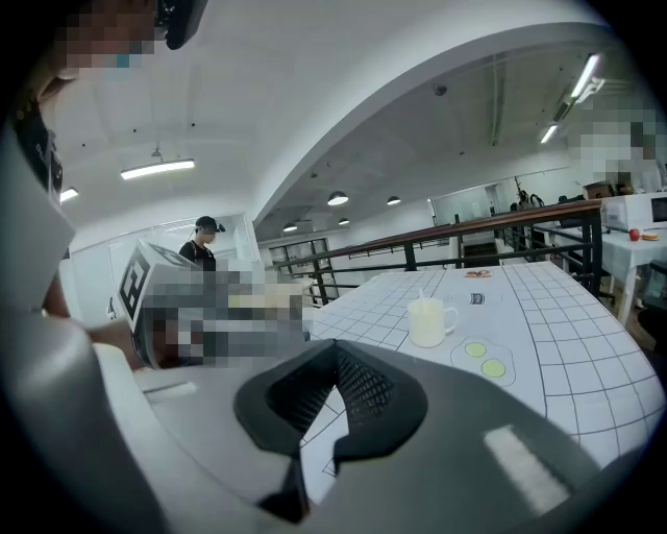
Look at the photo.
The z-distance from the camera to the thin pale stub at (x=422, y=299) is 0.35 metres.
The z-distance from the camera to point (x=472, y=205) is 4.30 metres.
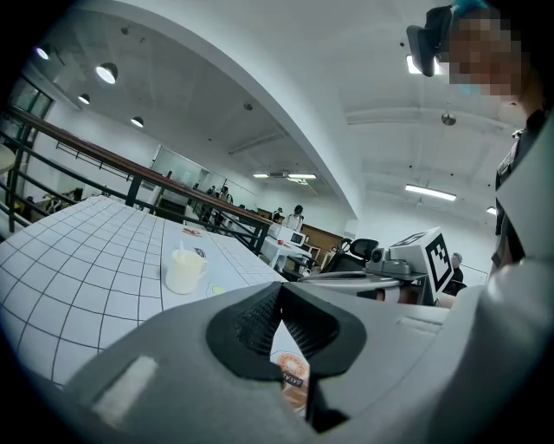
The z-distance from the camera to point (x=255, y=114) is 2.86 metres.
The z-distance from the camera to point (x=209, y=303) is 0.06 metres.
